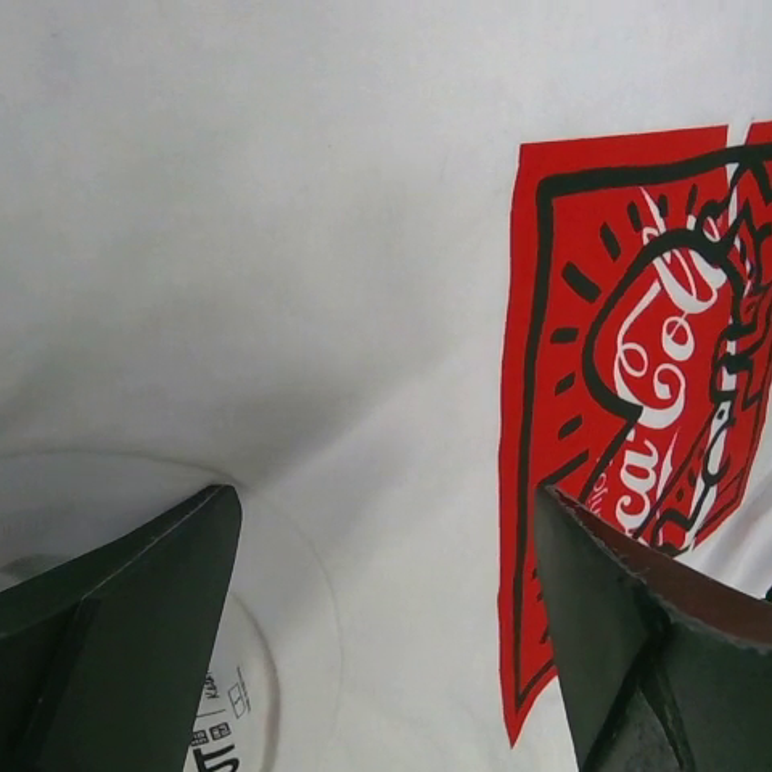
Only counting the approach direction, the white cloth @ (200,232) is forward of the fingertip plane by 0.027 metres.
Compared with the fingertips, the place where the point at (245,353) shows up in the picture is higher.
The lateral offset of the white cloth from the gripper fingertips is 0.035 metres left.
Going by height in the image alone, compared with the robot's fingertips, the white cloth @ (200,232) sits higher.
